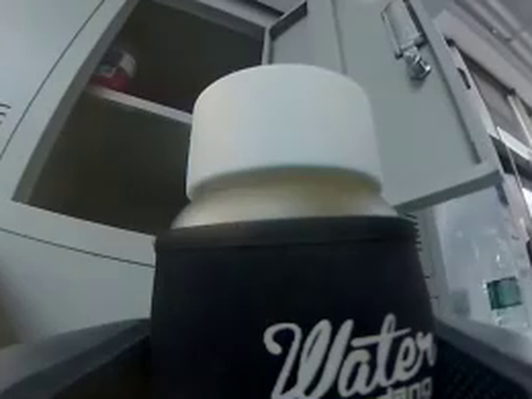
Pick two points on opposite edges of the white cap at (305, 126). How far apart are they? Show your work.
Real size ≈ 6.6 cm
Edge pixels: (194, 133), (374, 123)
Size in the image = √((374 - 194)² + (133 - 123)²) = 180 px
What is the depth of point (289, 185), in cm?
9.9
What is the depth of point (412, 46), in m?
0.290
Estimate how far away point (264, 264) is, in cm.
8.2
